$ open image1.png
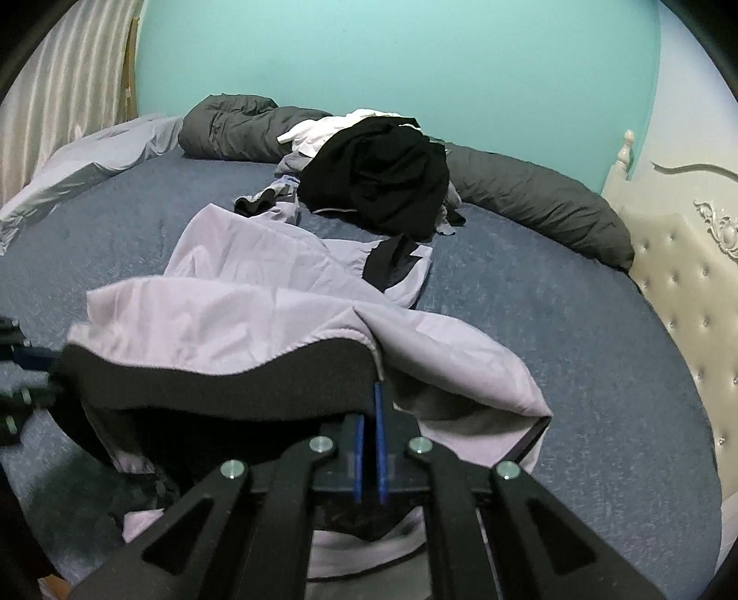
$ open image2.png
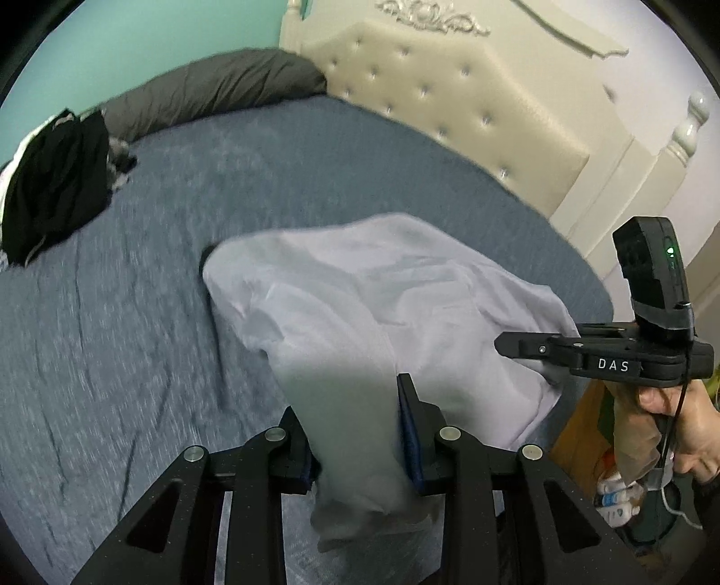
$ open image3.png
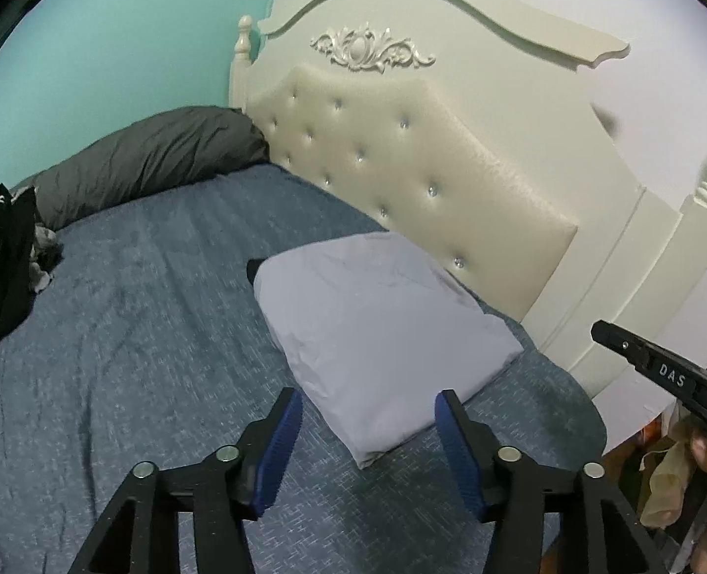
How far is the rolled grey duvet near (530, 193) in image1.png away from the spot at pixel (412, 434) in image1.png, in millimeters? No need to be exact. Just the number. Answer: 945
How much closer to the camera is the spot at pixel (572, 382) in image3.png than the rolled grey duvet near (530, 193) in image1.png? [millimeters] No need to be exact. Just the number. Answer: 370
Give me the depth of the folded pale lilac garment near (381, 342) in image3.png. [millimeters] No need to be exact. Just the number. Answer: 356
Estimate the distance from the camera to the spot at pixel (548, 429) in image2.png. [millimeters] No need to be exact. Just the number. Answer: 252
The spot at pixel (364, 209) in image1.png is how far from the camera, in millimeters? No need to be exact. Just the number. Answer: 583
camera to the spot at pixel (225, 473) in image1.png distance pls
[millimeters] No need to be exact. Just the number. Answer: 62
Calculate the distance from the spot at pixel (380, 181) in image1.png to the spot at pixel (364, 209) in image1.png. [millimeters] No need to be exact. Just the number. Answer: 78
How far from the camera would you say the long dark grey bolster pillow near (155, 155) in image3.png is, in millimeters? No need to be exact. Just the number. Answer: 657
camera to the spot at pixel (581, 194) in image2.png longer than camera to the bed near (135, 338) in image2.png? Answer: Yep
